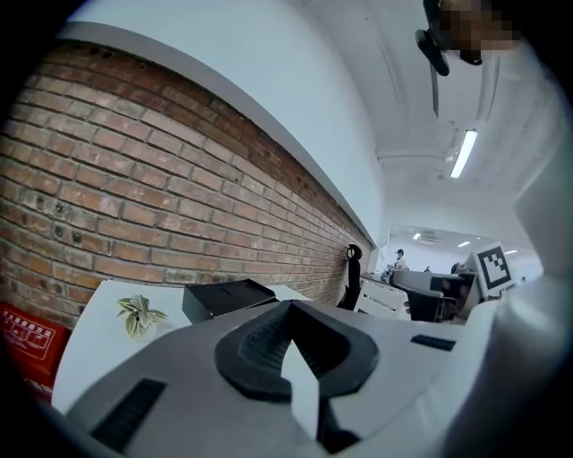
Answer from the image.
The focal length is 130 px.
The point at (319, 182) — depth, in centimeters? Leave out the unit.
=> 84.4
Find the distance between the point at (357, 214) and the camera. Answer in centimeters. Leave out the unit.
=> 125.7
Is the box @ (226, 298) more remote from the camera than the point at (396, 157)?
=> no
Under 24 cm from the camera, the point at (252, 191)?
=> no
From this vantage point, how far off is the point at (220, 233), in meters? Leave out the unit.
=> 0.483
